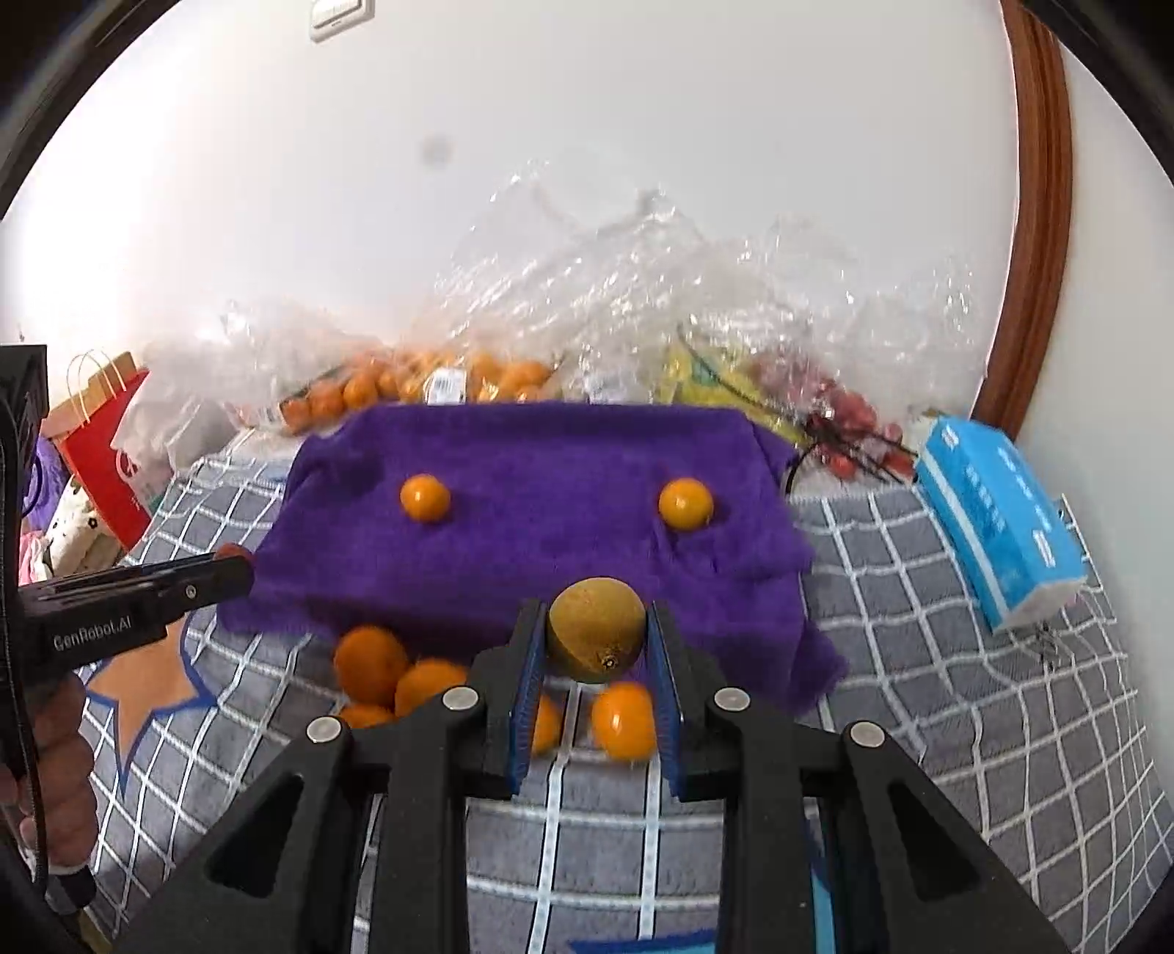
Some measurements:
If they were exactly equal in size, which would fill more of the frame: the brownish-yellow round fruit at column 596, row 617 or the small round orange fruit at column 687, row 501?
the brownish-yellow round fruit

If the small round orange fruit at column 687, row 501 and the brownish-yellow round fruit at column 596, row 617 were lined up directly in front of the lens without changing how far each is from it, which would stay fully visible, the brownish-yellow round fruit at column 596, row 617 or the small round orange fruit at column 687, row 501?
the brownish-yellow round fruit

